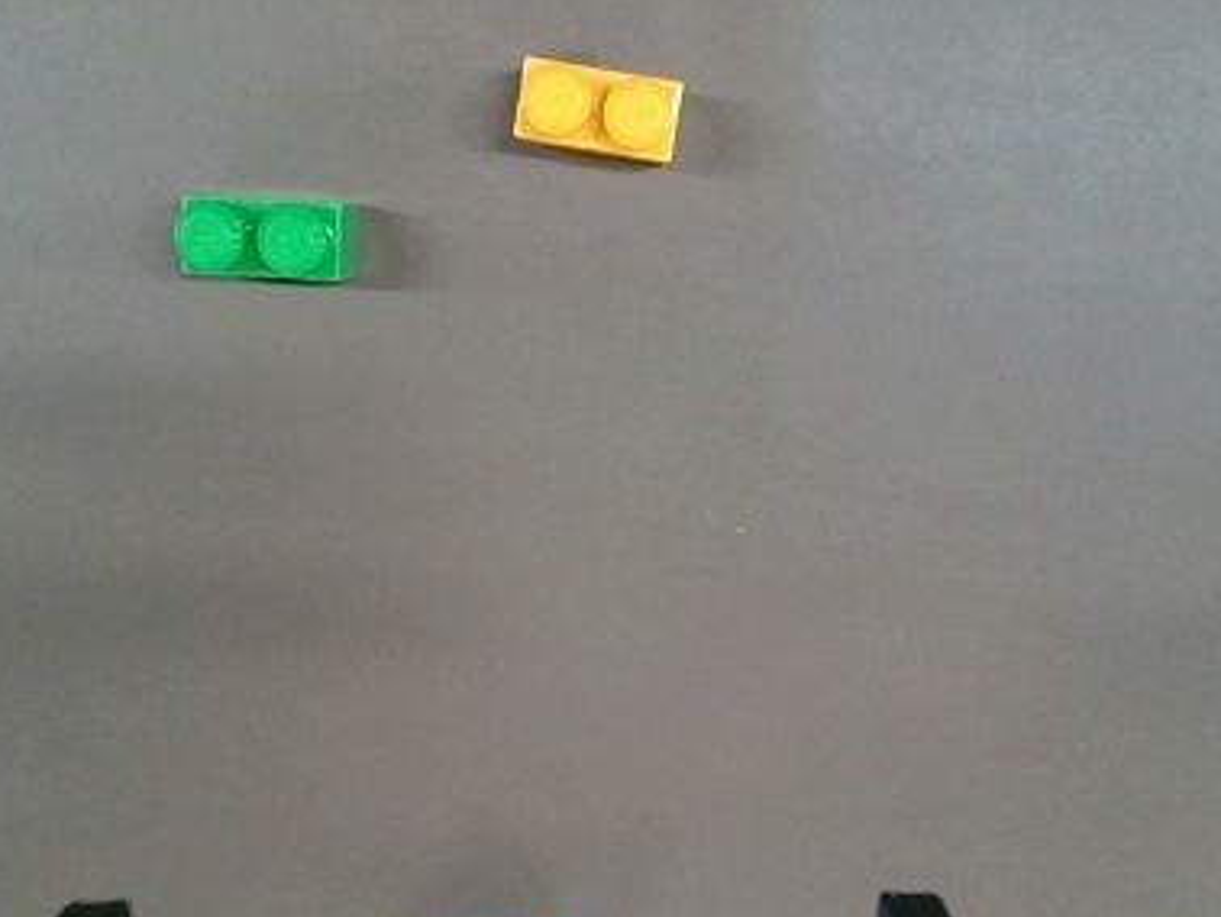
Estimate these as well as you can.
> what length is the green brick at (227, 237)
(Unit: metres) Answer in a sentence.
The maximum extent of the green brick at (227, 237) is roughly 0.069 m.
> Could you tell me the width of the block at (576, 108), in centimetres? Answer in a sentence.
The real width of the block at (576, 108) is roughly 3.1 cm.
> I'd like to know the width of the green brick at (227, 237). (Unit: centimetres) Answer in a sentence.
The green brick at (227, 237) has a width of 3.1 cm.
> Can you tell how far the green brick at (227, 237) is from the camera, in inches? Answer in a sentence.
The z-distance from the camera to the green brick at (227, 237) is 18.9 in.
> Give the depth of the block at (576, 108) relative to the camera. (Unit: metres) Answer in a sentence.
Along the camera's viewing axis, the block at (576, 108) is 0.474 m out.
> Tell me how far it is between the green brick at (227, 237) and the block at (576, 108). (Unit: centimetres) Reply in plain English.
Straight-line distance, the green brick at (227, 237) to the block at (576, 108): 14.3 cm.
